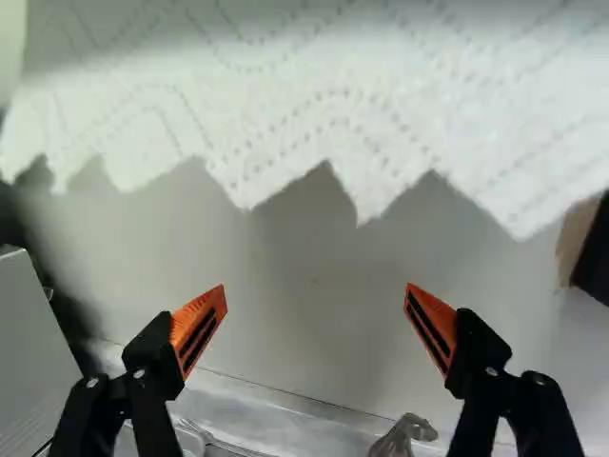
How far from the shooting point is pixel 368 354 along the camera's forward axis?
293mm

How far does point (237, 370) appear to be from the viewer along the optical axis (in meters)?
0.368

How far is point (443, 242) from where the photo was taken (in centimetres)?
22.5

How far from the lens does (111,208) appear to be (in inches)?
12.51

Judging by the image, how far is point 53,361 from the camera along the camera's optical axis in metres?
0.330

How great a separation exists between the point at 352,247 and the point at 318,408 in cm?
26.0

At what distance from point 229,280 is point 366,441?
293 mm

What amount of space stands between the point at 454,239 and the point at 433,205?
41 millimetres

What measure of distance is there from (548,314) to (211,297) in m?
0.317

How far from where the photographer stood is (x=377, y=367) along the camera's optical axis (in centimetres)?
29.8

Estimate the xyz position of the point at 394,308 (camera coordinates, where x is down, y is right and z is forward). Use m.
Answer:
(0.082, 0.094, 0.262)

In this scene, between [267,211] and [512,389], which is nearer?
[512,389]

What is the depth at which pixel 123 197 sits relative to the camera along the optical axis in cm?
30.6

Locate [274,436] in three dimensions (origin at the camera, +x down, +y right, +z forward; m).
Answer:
(0.311, -0.060, 0.353)

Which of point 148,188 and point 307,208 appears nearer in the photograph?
point 307,208

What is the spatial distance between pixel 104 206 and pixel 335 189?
1.088 ft

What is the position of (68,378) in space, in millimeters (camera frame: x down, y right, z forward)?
(225, -392, 349)

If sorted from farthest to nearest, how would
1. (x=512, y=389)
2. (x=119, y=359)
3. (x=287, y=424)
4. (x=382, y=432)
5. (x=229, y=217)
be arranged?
(x=119, y=359) → (x=287, y=424) → (x=382, y=432) → (x=229, y=217) → (x=512, y=389)

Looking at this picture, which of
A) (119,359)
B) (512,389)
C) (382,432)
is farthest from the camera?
(119,359)

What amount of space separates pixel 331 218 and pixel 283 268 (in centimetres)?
9.0

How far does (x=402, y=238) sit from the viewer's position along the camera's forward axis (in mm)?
234

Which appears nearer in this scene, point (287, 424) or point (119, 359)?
point (287, 424)

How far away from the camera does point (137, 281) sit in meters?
0.355
